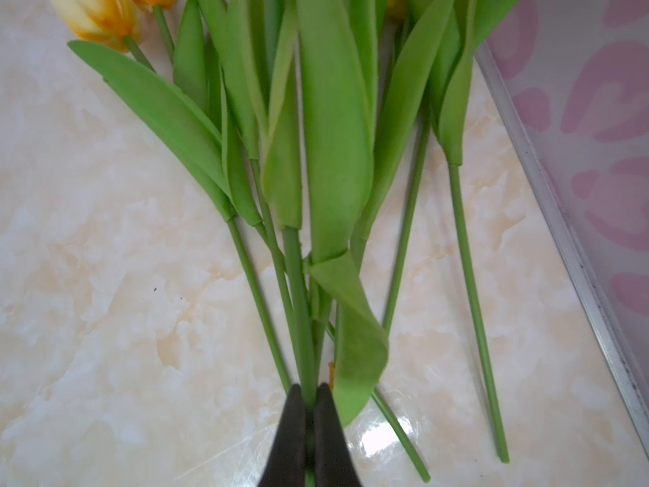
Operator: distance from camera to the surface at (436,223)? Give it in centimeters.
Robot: 17.0 cm
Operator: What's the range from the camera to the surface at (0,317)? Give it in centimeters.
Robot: 15.3 cm
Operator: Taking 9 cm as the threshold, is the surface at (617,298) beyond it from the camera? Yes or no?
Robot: yes
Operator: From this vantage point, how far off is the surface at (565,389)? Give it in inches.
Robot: 6.9 in
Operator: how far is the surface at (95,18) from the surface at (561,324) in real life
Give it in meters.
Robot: 0.304 m
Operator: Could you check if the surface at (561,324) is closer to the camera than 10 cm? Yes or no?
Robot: no
